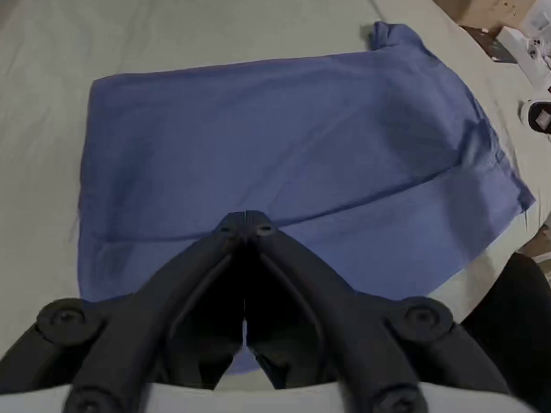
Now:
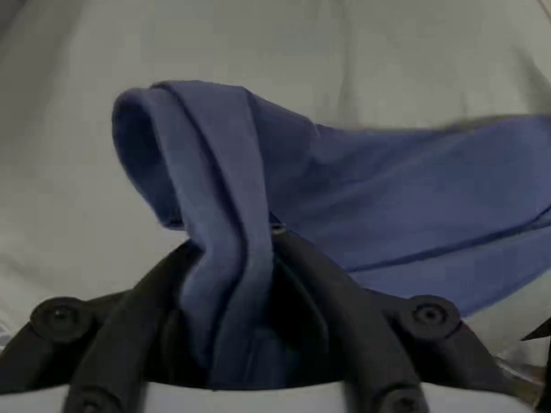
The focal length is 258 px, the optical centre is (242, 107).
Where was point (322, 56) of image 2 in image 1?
[67, 172]
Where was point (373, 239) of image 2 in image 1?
hidden
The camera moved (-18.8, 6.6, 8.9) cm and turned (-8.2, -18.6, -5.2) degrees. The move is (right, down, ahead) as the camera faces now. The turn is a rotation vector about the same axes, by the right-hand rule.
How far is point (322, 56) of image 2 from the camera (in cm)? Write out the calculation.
Same point in image 1: (67, 172)
Lens distortion: too large to triangulate
Depth ≈ 22.2 cm
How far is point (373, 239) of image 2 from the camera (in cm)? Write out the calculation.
Same point in image 1: hidden, so can't triangulate
Depth ≈ 15.2 cm
